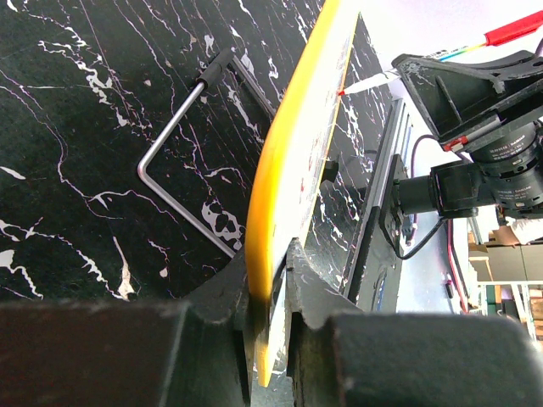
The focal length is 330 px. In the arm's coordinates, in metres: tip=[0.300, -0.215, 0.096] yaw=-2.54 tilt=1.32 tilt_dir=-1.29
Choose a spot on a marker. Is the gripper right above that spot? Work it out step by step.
Marker: pixel (529, 25)
Going straight down, the gripper lands at: (156, 263)
Offset right in the image ~ 0.169 m
Offset up in the image ~ 0.186 m
Image right, in the arm's axes = (cos(yaw), sin(yaw)) = (cos(-2.54), sin(-2.54)) = (-0.824, -0.566)
Image up, in the arm's axes = (-sin(yaw), cos(yaw)) = (0.566, -0.824)
Move = offset right * image right + offset up * image up = 0.169 * (-0.824, -0.566) + 0.186 * (0.566, -0.824) = (-0.034, -0.249) m
New position = tip + move = (0.300, -0.215) + (-0.034, -0.249) = (0.266, -0.464) m
Distance to move = sqrt((-0.034)**2 + (-0.249)**2) = 0.251 m
Lined up (within 0.02 m)? 0.251 >= 0.02, so no
